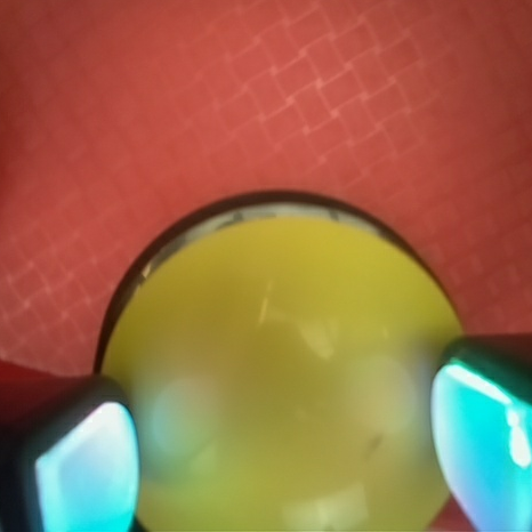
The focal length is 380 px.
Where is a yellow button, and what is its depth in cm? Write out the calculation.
Pixel: (273, 354)
Opposite edges: (104, 372), (432, 374)
Apparent span = sqrt((432 - 104)^2 + (374 - 372)^2) = 328 px
Actual span: about 6.0 cm
Distance = focal length * actual span / apparent span = 380 * 6.0 / 328 = 7.0 cm
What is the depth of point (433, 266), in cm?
10.2
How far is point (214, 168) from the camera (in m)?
0.097
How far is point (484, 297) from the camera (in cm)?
10.4
